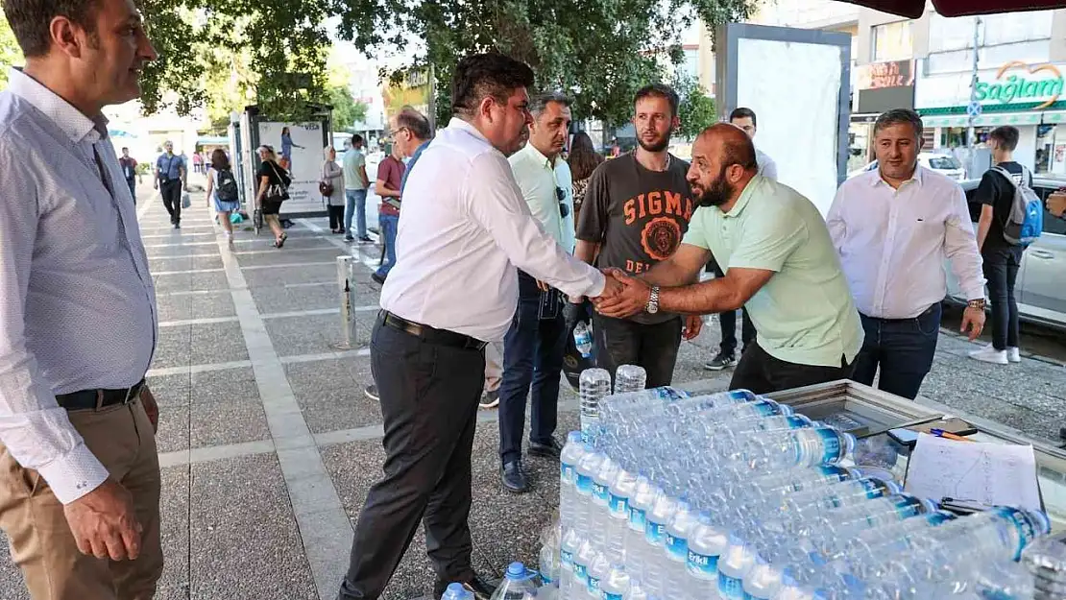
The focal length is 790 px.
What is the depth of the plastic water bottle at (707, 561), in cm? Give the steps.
Endpoints: (708, 524), (703, 599)
True size ~ 14.9 cm
Size in the image = sqrt((708 - 703)**2 + (599 - 524)**2) = 75 px
Distance = focal length * true size / size in the image = 790 * 14.9 / 75 = 156.9 cm
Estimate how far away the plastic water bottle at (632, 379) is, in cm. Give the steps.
Endpoints: (614, 379), (646, 379)
True size ~ 11.5 cm
Size in the image = 646 - 614 = 32 px
Distance = focal length * true size / size in the image = 790 * 11.5 / 32 = 283.9 cm
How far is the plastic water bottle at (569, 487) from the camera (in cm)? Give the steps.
Endpoints: (575, 430), (563, 530)
True size ~ 25.4 cm
Size in the image = sqrt((575 - 563)**2 + (530 - 430)**2) = 101 px
Distance = focal length * true size / size in the image = 790 * 25.4 / 101 = 198.7 cm
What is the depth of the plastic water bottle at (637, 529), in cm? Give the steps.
Endpoints: (645, 478), (631, 579)
True size ~ 22.2 cm
Size in the image = sqrt((645 - 631)**2 + (579 - 478)**2) = 102 px
Distance = focal length * true size / size in the image = 790 * 22.2 / 102 = 171.9 cm
